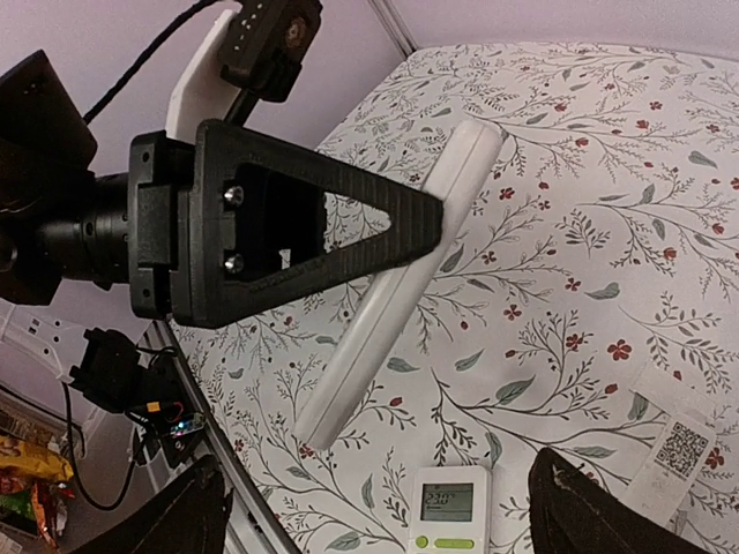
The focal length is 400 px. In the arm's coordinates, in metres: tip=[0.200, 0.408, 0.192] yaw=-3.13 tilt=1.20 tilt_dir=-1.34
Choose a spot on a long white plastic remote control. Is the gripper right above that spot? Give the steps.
Long white plastic remote control: pixel (455, 181)
Where the gripper would land: (513, 510)
Gap right in the picture: about 0.039 m (measured in the arm's xy plane; from this camera angle, the point appears left of the landing spot)
Gap up in the picture: about 0.076 m
Picture right, in the arm's axes = (cos(yaw), sin(yaw)) = (cos(-3.13), sin(-3.13)) = (-1.000, -0.012)
Picture up, in the arm's axes = (-sin(yaw), cos(yaw)) = (0.012, -1.000)
Move = gap right * picture right + gap up * picture up = 0.039 * (-1.000, -0.012) + 0.076 * (0.012, -1.000) = (-0.038, -0.076) m
Goal = tip + move = (0.200, 0.408) + (-0.038, -0.076) = (0.162, 0.332) m
Length of the move = sqrt((-0.038)^2 + (-0.076)^2) = 0.085 m
Lined up (within 0.02 m)? 0.085 >= 0.02, so no
